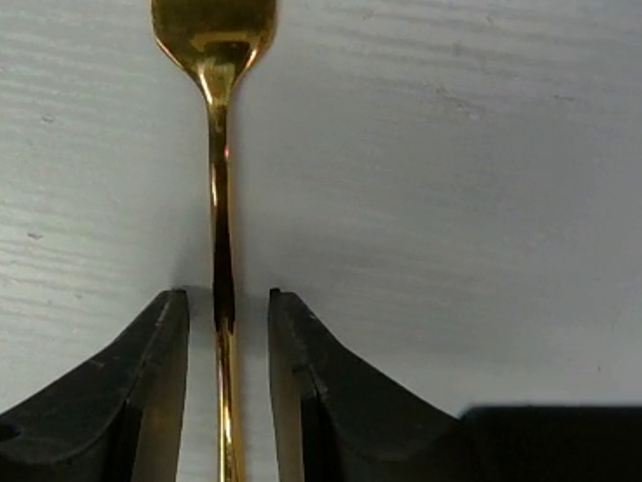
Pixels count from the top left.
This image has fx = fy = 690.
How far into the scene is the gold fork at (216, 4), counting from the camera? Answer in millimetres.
122
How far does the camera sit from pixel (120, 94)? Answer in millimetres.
128
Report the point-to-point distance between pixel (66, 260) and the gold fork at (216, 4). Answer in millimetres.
61
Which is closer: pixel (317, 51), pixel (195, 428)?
pixel (317, 51)
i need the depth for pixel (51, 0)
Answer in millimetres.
119
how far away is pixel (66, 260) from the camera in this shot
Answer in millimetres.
140
